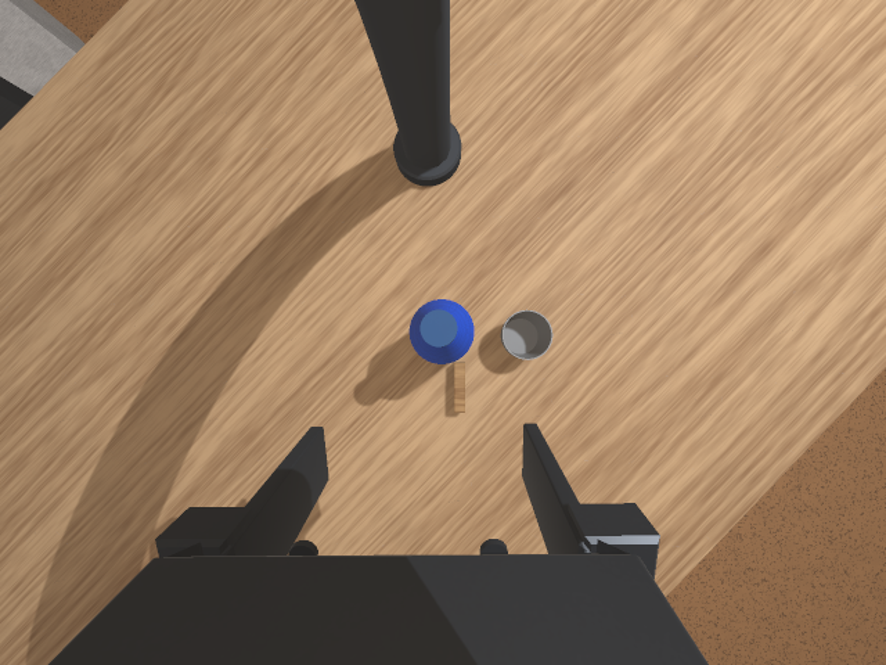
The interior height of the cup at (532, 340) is 1.8in.
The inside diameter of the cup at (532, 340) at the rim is 2.2in.
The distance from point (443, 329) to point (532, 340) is 7.9in.
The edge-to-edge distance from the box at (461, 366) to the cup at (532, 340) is 2.0in.
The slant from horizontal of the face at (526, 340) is 1 deg.
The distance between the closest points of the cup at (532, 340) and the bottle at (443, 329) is 1.4in.
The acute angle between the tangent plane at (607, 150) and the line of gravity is 90 deg.
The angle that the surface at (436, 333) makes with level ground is 0 deg.
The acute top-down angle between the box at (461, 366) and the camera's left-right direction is 89 deg.
